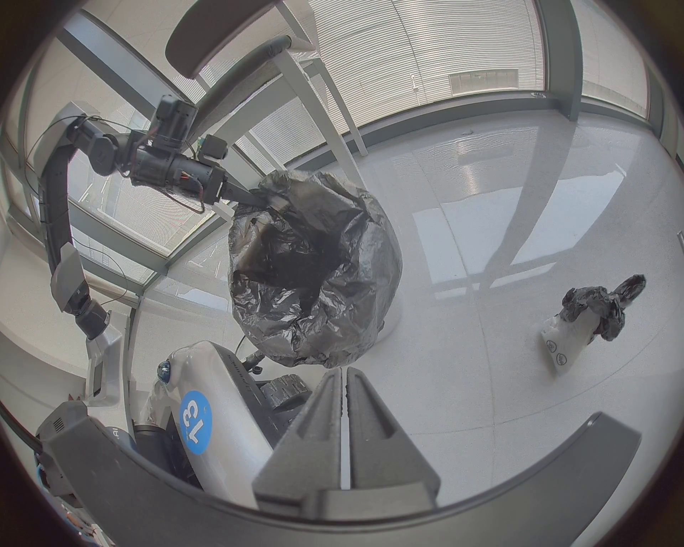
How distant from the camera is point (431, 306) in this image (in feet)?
1.142

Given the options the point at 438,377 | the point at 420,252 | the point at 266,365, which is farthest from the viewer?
the point at 266,365

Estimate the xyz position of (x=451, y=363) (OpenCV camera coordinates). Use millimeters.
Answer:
(208, 167, 289)

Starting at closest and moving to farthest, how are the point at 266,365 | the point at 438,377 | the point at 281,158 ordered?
the point at 438,377 → the point at 266,365 → the point at 281,158

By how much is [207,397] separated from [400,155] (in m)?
0.807

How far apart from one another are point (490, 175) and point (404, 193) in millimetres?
259

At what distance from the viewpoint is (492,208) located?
35.4 centimetres

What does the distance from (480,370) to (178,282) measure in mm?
1658

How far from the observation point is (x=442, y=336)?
31.6 cm

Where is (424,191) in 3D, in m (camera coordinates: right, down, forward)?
(0.237, -0.228, 0.461)

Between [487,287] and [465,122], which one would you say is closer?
[487,287]

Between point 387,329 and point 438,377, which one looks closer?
point 438,377

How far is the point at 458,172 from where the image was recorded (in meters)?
0.433

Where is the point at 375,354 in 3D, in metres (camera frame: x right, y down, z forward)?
(0.074, 0.169, 0.361)

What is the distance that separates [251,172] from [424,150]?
2.491ft

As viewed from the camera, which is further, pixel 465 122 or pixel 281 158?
pixel 281 158

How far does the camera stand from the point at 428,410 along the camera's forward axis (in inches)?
10.71

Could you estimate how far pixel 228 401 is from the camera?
0.658ft

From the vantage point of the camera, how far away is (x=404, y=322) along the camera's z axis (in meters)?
0.361

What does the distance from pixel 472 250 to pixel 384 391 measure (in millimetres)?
349

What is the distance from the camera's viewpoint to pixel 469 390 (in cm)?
25.4

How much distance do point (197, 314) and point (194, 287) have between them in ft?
0.711

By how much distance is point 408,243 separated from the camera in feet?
1.404
